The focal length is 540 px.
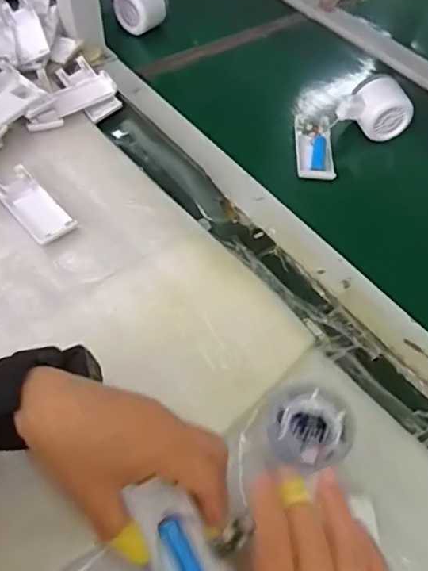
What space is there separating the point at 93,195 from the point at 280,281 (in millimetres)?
209

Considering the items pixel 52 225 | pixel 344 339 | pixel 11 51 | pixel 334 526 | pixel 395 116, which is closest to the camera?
pixel 334 526

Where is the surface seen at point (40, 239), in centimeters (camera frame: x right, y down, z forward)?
(-16.1, -4.3, 50.2)

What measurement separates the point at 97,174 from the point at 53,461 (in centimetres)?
34.0

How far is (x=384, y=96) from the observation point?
23.25 inches

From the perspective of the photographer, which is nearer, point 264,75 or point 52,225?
point 52,225

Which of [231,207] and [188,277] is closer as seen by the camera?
[188,277]

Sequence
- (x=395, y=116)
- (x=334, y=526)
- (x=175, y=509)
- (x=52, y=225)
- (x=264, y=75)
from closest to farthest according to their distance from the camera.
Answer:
(x=334, y=526), (x=175, y=509), (x=52, y=225), (x=395, y=116), (x=264, y=75)

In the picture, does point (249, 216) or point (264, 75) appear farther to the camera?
point (264, 75)

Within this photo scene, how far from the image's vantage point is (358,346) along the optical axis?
456mm

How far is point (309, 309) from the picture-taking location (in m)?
0.479

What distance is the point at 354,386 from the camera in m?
0.429

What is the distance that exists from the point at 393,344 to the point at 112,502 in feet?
0.892

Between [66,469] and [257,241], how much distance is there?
0.956 ft

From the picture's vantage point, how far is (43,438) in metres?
0.304

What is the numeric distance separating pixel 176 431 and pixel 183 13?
0.745 metres

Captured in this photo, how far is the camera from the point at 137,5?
27.99 inches

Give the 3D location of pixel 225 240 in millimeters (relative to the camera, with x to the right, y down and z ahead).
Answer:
(11, -43, 519)

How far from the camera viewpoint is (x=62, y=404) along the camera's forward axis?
0.312 metres

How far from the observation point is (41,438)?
11.99 inches

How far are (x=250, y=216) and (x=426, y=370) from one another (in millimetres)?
223

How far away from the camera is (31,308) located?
462 millimetres

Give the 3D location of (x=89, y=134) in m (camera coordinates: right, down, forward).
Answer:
(-0.138, -0.168, 0.602)
